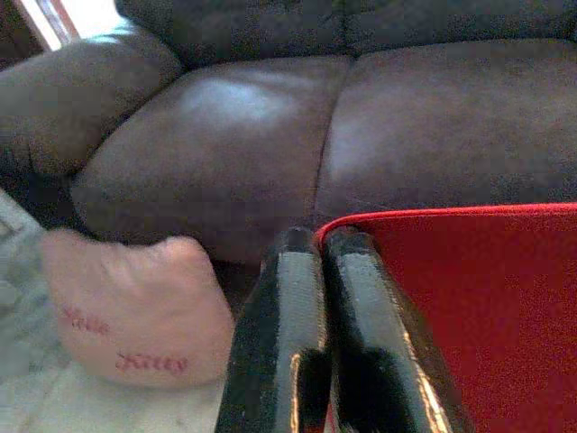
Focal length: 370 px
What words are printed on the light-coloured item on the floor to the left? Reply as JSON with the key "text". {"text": "Hello Kitty"}
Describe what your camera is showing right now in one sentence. My dark gripper fingers are at the edge of something red, with a pale pink item with lettering to the left and a dark brown sofa behind.
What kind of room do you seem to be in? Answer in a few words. A living room
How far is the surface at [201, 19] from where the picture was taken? Roughly 880 millimeters.
